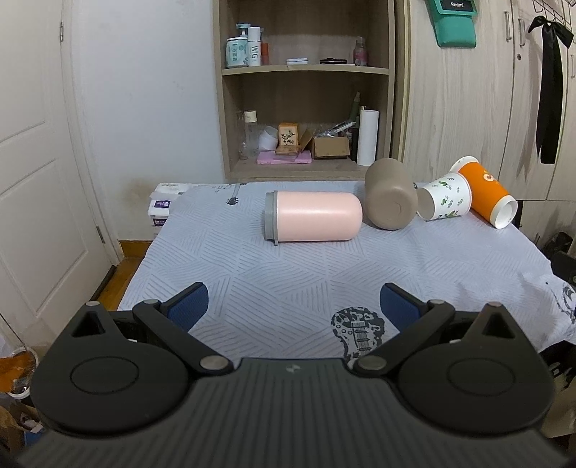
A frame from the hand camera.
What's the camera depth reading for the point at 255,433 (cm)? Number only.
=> 3.9
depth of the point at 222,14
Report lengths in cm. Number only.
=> 56.6
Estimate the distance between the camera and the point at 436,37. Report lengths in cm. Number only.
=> 49.6
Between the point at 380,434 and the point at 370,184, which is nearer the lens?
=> point at 380,434
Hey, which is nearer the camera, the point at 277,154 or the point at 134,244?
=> point at 277,154
